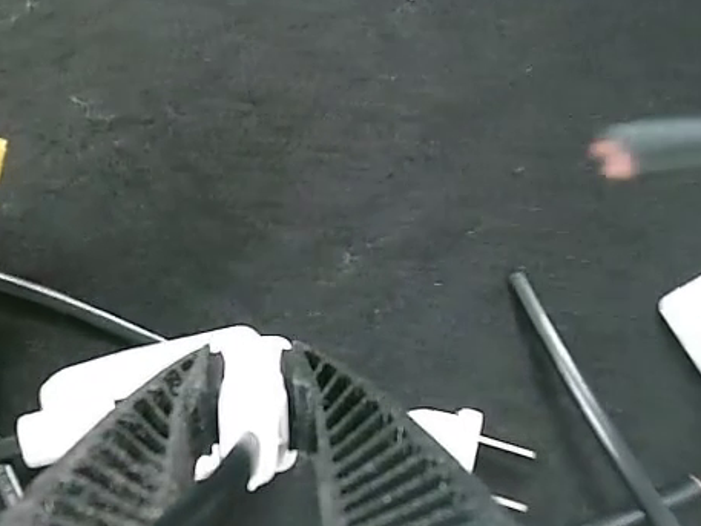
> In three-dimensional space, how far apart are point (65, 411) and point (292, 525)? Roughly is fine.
About 0.06 metres.
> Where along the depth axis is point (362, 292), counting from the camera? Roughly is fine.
About 0.19 metres.
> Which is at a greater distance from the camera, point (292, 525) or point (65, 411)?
Point (292, 525).
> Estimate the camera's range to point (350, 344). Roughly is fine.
About 0.18 metres.
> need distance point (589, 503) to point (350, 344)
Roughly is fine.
About 0.07 metres.
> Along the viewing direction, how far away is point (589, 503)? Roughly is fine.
About 0.17 metres.
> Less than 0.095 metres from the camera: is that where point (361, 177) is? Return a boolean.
False
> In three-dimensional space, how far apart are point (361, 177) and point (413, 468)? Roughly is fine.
About 0.11 metres.
